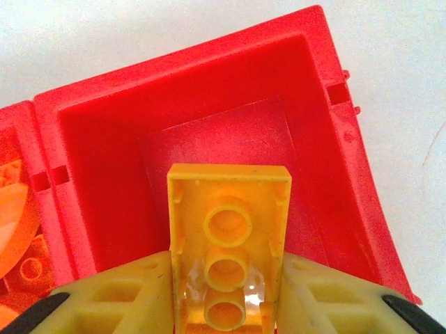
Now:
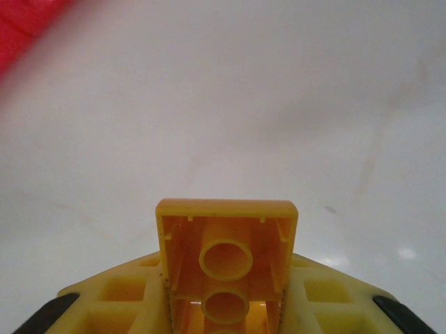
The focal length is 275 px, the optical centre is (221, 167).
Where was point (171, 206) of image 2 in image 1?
moved
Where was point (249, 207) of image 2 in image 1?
moved
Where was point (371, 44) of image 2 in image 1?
out of view
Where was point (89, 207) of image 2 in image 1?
out of view
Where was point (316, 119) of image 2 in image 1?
out of view
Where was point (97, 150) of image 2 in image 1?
out of view
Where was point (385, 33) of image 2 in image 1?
out of view
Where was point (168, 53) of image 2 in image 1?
out of view
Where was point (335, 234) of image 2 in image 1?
out of view
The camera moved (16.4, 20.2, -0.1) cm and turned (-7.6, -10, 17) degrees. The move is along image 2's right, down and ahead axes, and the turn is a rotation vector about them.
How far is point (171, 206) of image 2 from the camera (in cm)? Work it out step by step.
Match in image 1: it moved, so can't triangulate
Depth by eye ≈ 6.1 cm
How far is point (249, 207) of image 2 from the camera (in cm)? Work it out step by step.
Match in image 1: it moved, so can't triangulate
Depth by eye ≈ 6.1 cm
